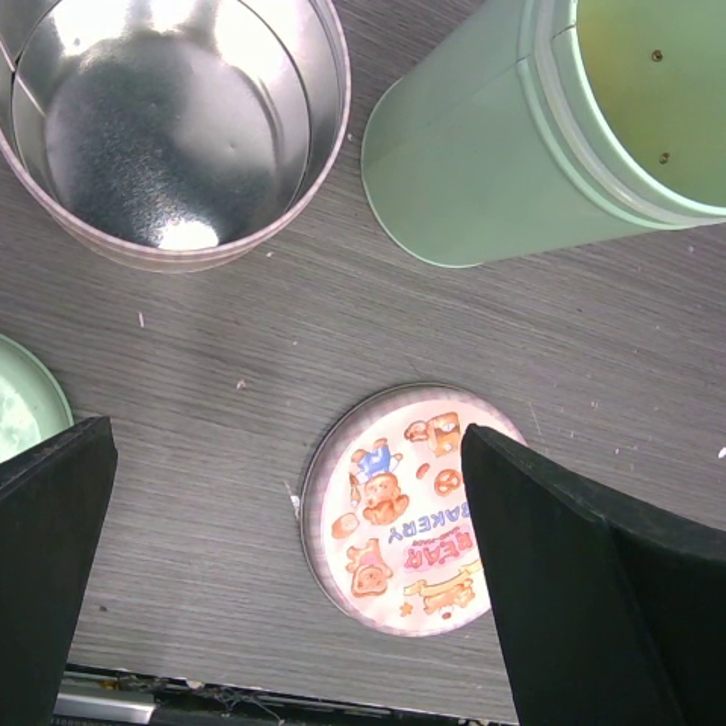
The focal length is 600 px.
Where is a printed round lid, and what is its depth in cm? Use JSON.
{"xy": [387, 525], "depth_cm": 30.2}
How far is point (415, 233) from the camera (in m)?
0.285
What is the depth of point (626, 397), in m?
0.350
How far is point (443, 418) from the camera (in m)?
0.305
